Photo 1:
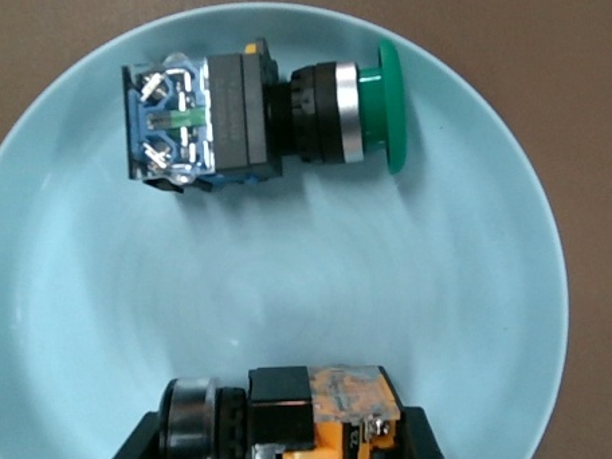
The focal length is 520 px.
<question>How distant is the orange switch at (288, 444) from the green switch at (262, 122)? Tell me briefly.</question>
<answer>They're about 8.6 cm apart.</answer>
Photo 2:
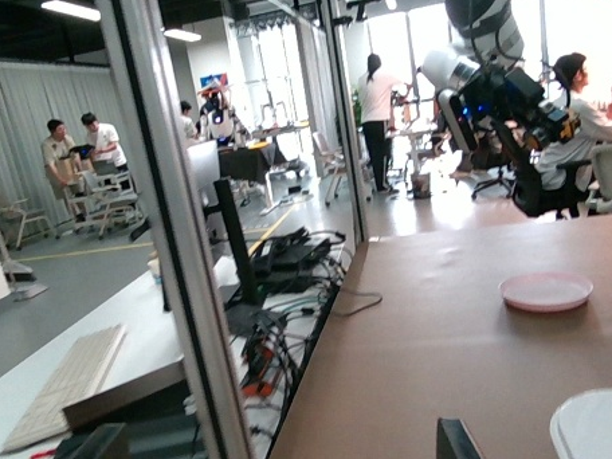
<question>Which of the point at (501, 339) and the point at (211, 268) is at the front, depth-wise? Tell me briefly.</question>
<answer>Pretty sure it's the point at (211, 268).</answer>
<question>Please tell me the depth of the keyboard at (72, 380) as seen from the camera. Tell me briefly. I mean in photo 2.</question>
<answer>Its depth is about 106.1 cm.</answer>
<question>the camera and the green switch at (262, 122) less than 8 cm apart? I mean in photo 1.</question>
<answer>No.</answer>
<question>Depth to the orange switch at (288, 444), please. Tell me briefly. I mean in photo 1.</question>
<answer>Roughly 13.7 cm.</answer>
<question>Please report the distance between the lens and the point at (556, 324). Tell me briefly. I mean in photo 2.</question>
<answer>Estimated at 95.0 cm.</answer>
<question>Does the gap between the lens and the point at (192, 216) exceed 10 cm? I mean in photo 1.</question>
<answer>Yes.</answer>
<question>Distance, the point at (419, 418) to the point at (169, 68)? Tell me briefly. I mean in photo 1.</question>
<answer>I get 12.1 cm.</answer>
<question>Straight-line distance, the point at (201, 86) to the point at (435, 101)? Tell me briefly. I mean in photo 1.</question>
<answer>Approximately 6.9 cm.</answer>
